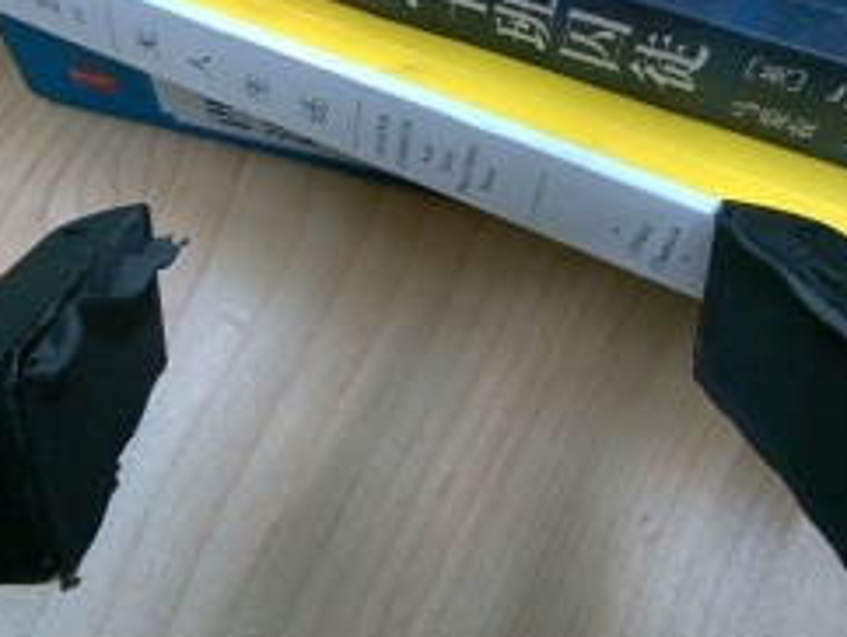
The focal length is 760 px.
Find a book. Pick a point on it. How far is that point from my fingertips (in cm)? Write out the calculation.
Where the fingertips would meet: pixel (448, 283), depth ≈ 11.2 cm
Book: pixel (565, 155), depth ≈ 10.1 cm
Forward = object depth − fingertip depth = 10.1 − 11.2 = -1.1 cm
Right of the fingertips ≈ 1.5 cm
Down from the fingertips ≈ -1.7 cm
Straight-line distance = √(forward² + right² + down²) = √((-1.1)² + 1.5² + (-1.7)²) = 2.5 cm
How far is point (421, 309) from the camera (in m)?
0.14
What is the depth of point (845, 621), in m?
0.12
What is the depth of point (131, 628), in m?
0.12
